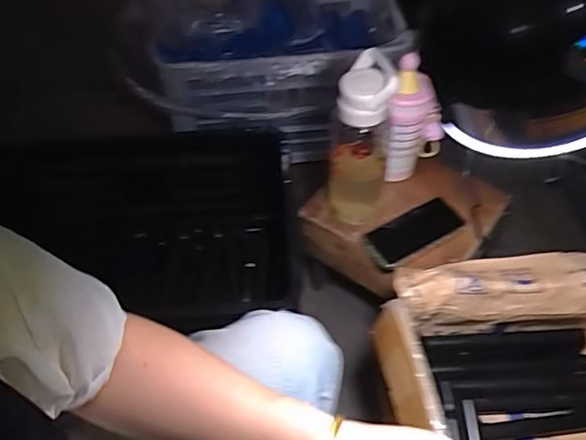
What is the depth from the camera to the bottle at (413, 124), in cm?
87.2
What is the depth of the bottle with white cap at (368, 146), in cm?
80.5
